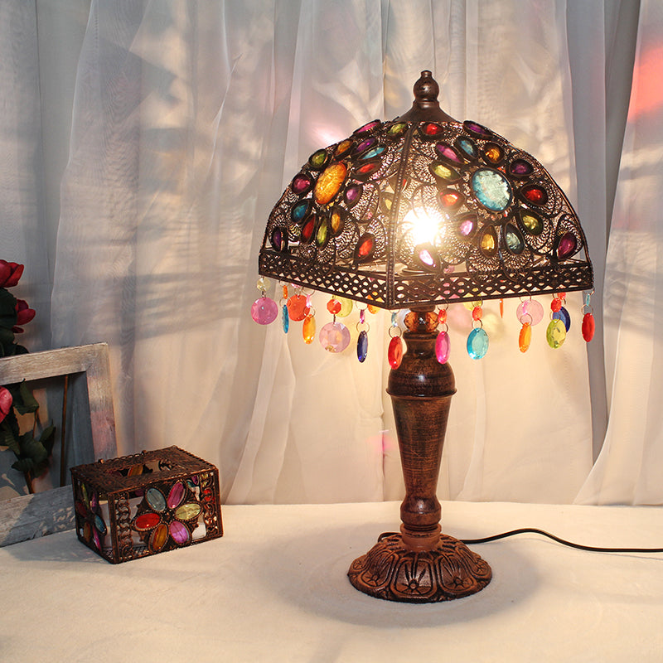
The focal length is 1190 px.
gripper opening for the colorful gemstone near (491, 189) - 2.7 centimeters.
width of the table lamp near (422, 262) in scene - 26.9 centimeters.
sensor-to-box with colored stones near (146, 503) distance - 115.3 centimeters.
